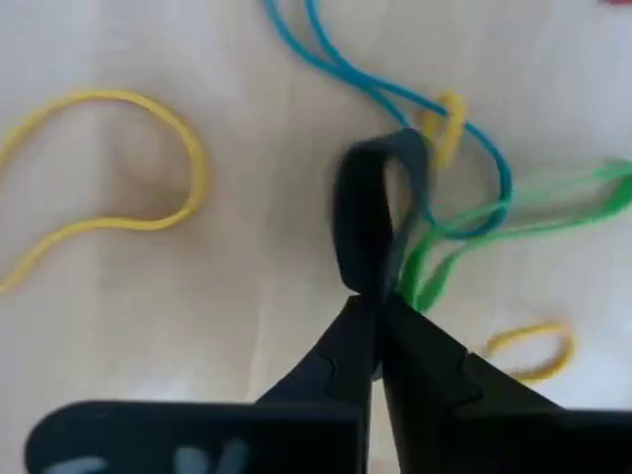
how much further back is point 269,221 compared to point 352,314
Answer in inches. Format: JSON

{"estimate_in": 1.1}

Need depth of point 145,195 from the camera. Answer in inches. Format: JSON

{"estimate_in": 4.5}

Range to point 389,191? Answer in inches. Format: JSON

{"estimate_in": 4.7}

